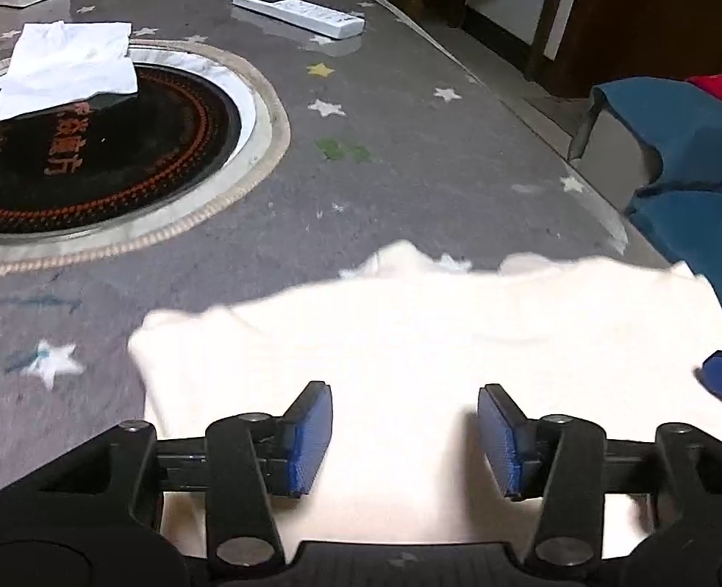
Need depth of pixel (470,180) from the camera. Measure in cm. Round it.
About 33 centimetres
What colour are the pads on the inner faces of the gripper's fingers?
The pads are blue.
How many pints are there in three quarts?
There are six pints in three quarts.
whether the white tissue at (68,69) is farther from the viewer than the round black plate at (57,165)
Yes
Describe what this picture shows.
A black two-fingered gripper is held over a pale cream cloth on a grey, star-patterned surface, with a round black panel, a white sheet and a remote-like object further back.
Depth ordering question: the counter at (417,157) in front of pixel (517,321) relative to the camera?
No
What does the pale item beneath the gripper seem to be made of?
Soft fabric
